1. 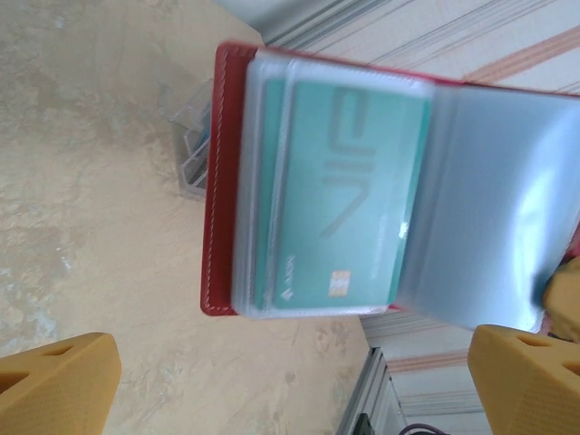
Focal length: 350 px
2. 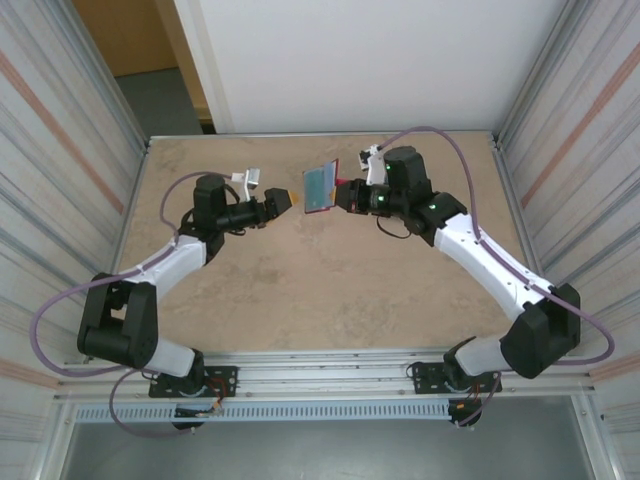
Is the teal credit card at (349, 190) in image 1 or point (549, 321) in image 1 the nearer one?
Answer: teal credit card at (349, 190) in image 1
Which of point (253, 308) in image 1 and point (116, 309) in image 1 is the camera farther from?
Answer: point (116, 309) in image 1
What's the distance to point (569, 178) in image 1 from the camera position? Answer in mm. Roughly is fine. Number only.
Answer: 138
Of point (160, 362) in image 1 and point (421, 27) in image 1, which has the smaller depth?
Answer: point (160, 362) in image 1
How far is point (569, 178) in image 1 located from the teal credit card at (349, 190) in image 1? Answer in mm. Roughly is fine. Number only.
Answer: 88
